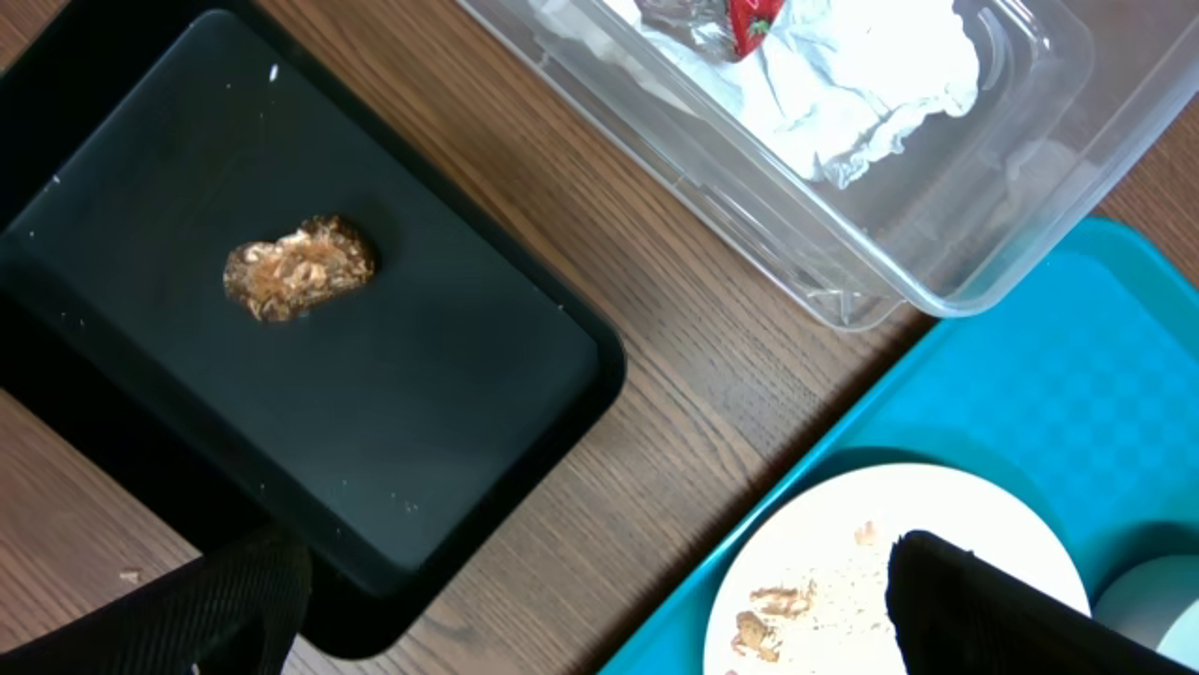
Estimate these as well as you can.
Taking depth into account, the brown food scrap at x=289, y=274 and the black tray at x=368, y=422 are 3.1 inches apart.
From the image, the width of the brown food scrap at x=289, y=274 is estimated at 1.3 inches.
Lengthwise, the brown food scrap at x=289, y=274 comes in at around 2.6 inches.
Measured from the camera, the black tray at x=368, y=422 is 11.7 inches away.
